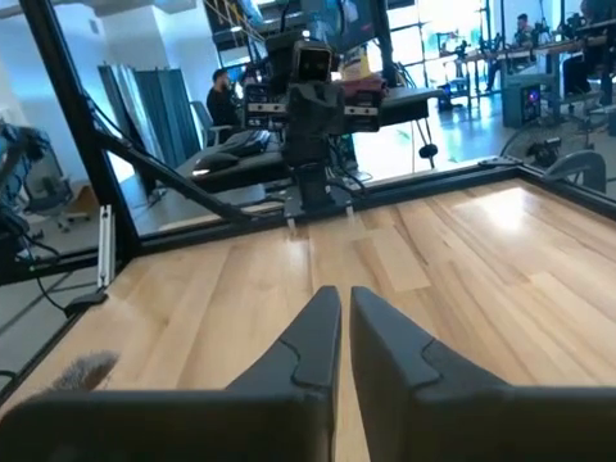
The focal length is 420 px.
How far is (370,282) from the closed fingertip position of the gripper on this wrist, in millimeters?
403

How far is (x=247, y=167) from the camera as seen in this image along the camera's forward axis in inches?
41.28

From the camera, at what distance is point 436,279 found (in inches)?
18.85

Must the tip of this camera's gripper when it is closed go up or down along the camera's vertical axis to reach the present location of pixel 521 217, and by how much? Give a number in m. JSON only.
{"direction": "up", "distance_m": 0.038}

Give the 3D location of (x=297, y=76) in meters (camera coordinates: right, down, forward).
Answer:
(-0.014, -0.201, 0.542)

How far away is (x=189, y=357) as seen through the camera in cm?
43.6

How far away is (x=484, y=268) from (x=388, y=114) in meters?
0.70

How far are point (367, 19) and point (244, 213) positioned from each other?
58.6cm

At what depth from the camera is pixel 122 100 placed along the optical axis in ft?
15.95

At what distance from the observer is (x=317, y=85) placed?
1.729 feet

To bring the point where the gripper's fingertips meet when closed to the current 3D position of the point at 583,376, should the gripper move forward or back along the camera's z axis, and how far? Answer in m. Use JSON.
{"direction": "forward", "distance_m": 0.196}

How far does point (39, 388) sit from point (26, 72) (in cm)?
509.0

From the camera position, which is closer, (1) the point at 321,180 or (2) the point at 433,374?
(2) the point at 433,374

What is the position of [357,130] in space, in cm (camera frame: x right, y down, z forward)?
(6.7, -13.7, 56.8)

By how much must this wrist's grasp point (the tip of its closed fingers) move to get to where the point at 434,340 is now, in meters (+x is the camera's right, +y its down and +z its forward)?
(0.012, 0.000, -0.036)

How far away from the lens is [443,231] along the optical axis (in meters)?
0.60

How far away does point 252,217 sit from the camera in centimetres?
77.5

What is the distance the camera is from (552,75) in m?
4.03

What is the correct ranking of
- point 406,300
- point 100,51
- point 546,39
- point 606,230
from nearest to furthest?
point 406,300 < point 606,230 < point 546,39 < point 100,51

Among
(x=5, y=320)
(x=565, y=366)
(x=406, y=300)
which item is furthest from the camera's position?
(x=5, y=320)

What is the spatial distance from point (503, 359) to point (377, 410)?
0.30 m

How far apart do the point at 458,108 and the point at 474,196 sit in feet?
14.12

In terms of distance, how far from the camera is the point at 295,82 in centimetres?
54.7

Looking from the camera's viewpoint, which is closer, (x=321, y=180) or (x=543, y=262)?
(x=543, y=262)

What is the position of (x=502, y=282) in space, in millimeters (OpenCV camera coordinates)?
(207, 55, 442)

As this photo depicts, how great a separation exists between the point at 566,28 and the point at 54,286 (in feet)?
15.67

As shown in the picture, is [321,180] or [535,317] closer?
[535,317]
